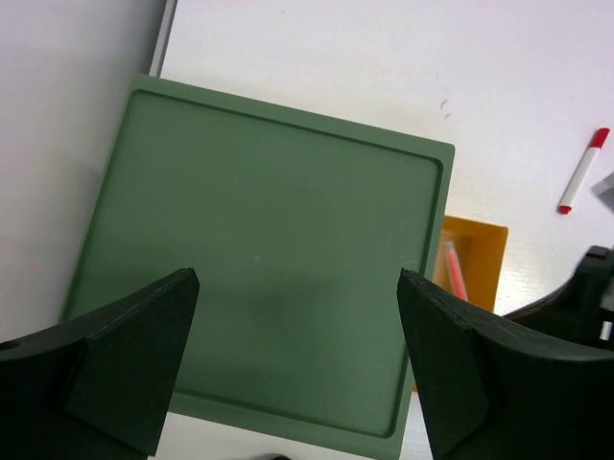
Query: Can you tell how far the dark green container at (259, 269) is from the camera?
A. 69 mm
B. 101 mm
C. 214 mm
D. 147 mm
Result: C
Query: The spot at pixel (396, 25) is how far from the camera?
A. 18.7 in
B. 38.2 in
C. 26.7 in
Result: A
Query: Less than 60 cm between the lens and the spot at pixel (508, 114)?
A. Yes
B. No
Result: A
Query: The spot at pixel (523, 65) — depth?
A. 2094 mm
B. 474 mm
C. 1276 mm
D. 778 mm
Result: B
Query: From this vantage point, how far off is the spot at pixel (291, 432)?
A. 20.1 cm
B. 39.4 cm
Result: A
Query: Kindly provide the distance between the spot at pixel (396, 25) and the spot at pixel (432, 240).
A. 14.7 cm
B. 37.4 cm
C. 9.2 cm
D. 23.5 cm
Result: B
